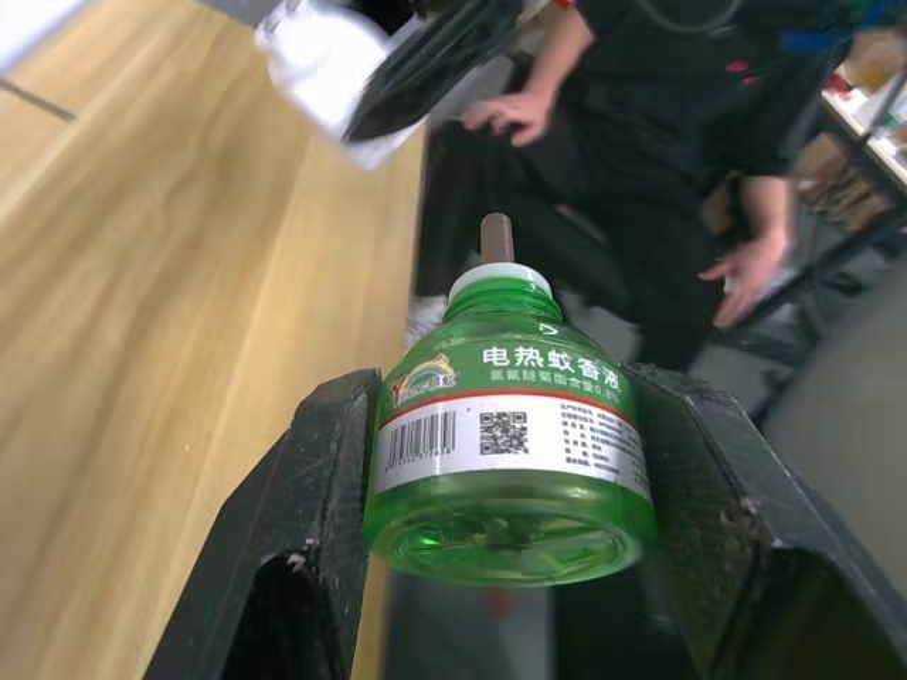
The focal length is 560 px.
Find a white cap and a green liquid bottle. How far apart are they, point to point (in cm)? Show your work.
White cap: at (502, 269), depth ≈ 10.6 cm
Green liquid bottle: at (508, 480), depth ≈ 6.7 cm
Difference in the image plane ≈ 3.0 cm
Depth difference = 10.6 - 6.7 = 3.9 cm
Total distance = sqrt(difference in the image plane^2 + depth difference^2) = sqrt(3.0^2 + 3.9^2) = 4.9 cm
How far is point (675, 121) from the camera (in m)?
0.925
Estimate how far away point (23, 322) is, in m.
0.282
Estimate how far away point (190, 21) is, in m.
0.506
